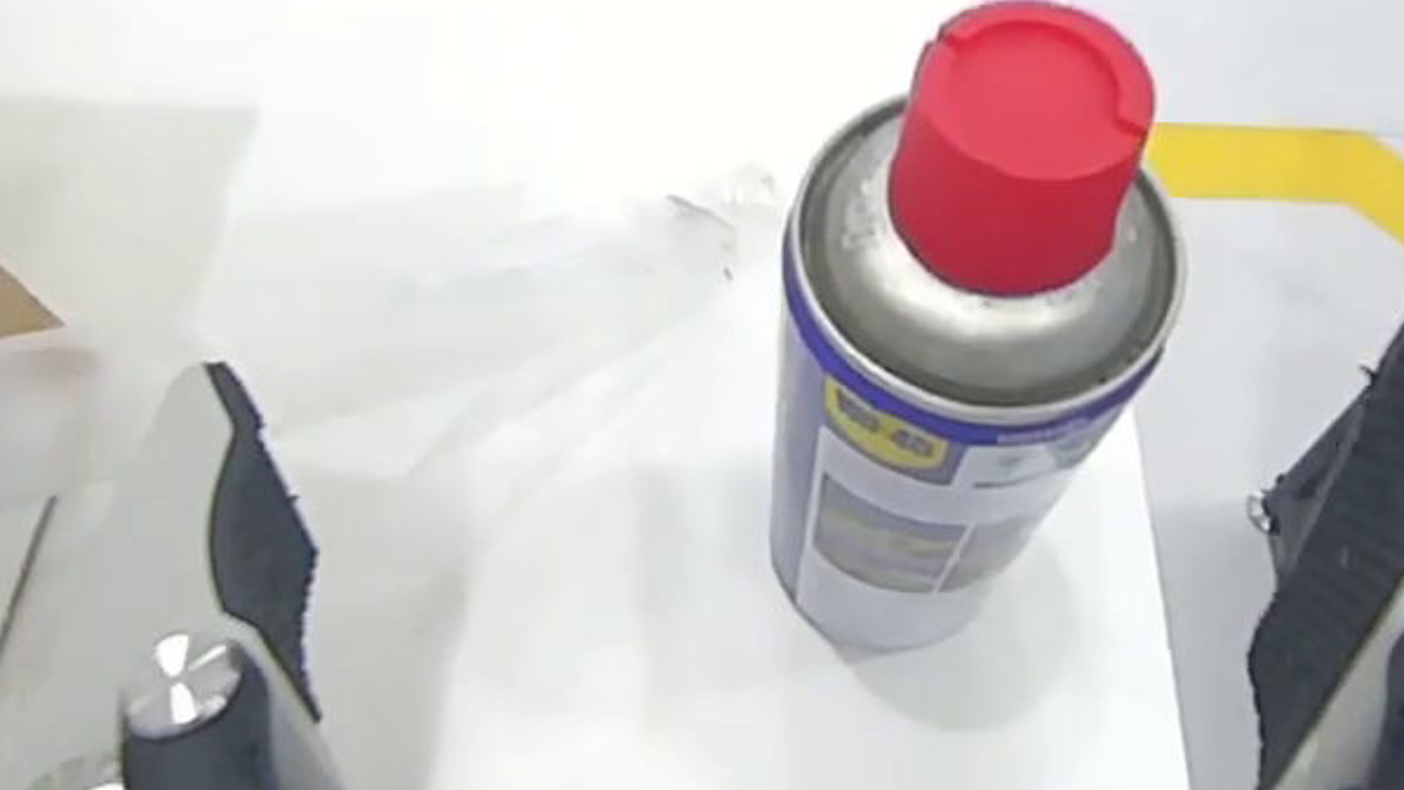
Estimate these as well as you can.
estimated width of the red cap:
3.1 cm
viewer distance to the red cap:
14.8 cm
